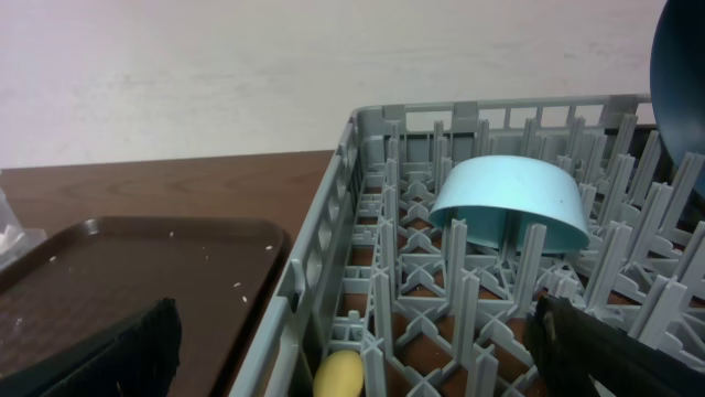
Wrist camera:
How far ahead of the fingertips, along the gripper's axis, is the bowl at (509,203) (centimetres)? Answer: 14.0 centimeters
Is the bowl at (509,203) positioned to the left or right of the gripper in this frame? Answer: right
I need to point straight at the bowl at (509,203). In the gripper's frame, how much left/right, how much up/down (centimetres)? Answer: 10.4 centimeters right; 3.0 centimeters down
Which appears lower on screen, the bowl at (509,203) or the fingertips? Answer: the fingertips
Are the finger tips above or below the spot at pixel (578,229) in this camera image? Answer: below
